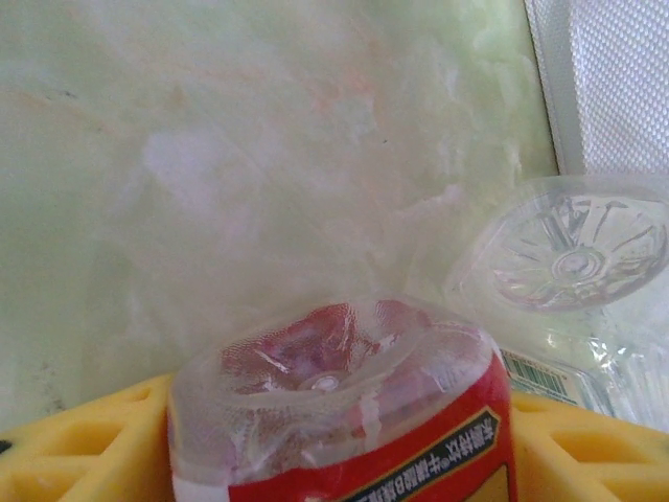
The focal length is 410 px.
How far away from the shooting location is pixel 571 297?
0.300 ft

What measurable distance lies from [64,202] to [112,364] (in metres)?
0.035

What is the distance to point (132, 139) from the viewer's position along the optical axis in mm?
87

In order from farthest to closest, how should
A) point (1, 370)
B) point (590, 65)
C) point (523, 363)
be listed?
point (590, 65) > point (523, 363) > point (1, 370)

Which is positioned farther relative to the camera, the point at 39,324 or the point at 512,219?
the point at 512,219

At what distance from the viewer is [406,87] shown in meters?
0.124

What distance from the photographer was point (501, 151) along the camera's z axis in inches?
5.80

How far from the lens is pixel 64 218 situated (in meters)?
0.081

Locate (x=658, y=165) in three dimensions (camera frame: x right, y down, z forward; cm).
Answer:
(8.9, -2.3, 11.1)

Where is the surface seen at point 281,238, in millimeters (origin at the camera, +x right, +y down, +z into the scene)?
(-14, -3, 105)

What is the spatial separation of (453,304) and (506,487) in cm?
7.8

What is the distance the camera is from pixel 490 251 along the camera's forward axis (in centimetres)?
11.6

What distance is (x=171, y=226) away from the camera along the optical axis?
0.092 m

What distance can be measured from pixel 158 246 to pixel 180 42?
0.046 metres

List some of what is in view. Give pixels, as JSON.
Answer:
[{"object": "red-labelled bottle", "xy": [345, 418]}]

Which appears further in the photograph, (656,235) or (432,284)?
(432,284)

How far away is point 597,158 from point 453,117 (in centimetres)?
4.6

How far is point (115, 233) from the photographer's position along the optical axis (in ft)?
0.282
